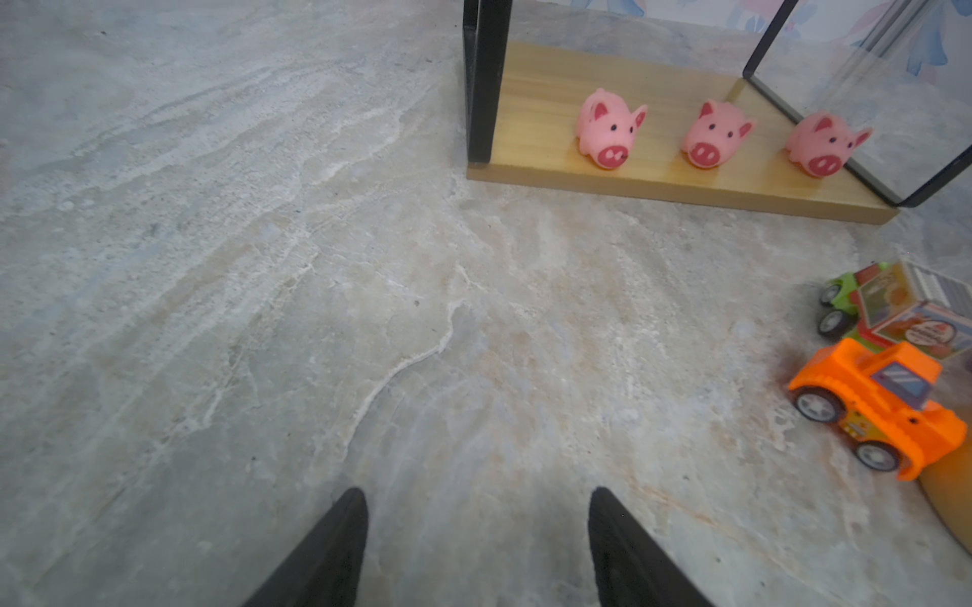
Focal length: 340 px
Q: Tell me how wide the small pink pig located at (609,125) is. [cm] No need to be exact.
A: Approx. 4 cm
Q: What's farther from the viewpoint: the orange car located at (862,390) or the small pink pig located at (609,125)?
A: The small pink pig
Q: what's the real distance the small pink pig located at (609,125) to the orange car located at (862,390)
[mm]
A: Approx. 157 mm
